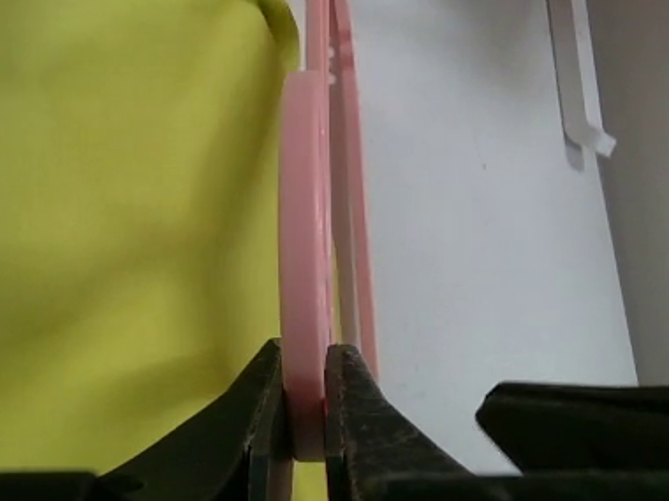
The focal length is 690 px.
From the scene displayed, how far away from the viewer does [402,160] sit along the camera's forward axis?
384mm

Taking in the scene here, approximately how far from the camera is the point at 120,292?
216 mm

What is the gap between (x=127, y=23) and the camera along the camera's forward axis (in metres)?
0.213

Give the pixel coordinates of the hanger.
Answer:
(305, 236)

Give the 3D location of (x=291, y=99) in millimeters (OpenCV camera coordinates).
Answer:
(-8, -29, 132)

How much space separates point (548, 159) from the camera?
1.682 ft

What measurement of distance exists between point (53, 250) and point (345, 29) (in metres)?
0.219

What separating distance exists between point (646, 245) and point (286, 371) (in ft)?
1.848

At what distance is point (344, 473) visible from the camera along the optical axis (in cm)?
7.7

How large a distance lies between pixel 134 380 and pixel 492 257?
0.272m

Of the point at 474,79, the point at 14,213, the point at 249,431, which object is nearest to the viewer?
the point at 249,431

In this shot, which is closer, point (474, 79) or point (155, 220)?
point (155, 220)

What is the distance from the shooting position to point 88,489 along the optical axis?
0.118 ft

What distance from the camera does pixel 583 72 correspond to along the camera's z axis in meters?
0.541

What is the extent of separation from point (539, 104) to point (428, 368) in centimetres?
25.4

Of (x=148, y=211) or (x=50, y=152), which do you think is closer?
(x=50, y=152)

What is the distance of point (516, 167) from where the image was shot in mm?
477

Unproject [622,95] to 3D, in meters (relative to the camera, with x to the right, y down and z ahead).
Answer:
(0.258, -0.138, 0.620)
